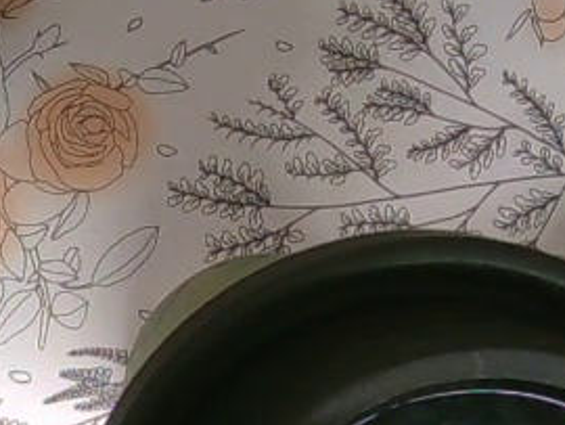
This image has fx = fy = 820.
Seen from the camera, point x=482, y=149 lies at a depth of 21.8 cm.
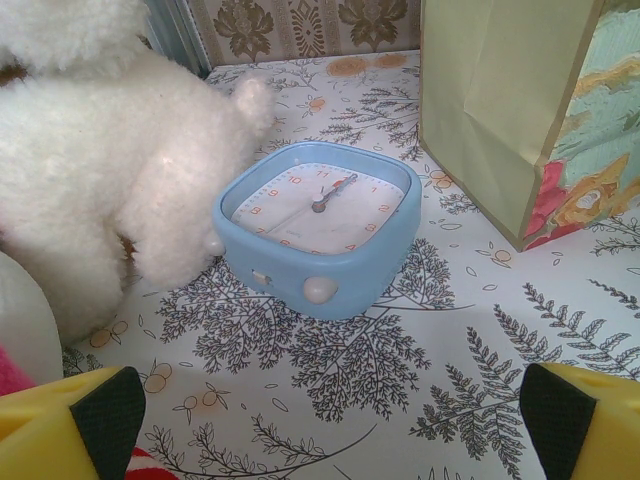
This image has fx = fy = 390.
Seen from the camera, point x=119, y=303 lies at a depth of 21.4 cm.
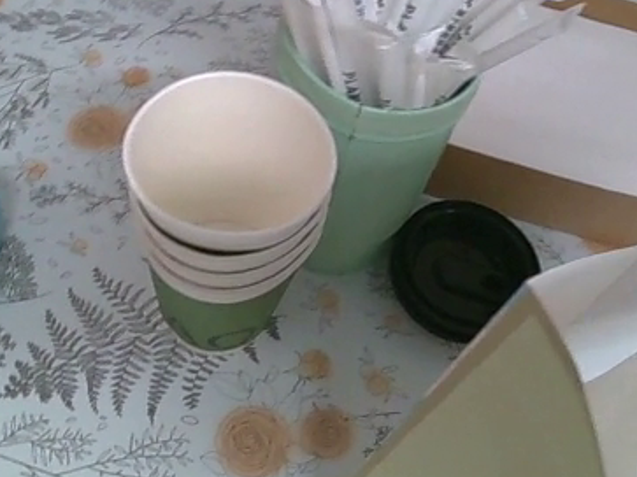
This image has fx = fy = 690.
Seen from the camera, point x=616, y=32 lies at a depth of 56.3 cm.
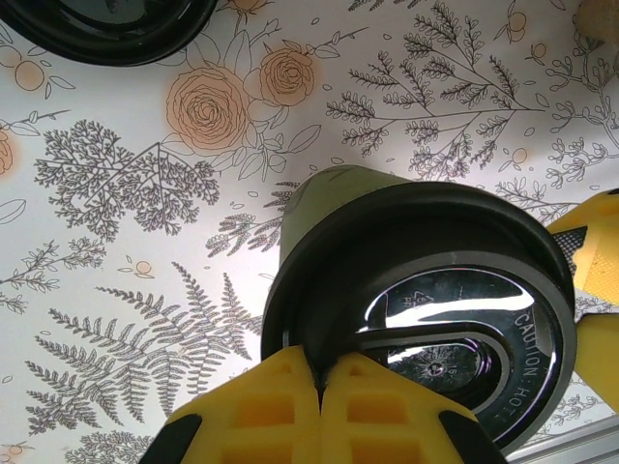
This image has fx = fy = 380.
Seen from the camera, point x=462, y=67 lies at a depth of 19.4 cm.
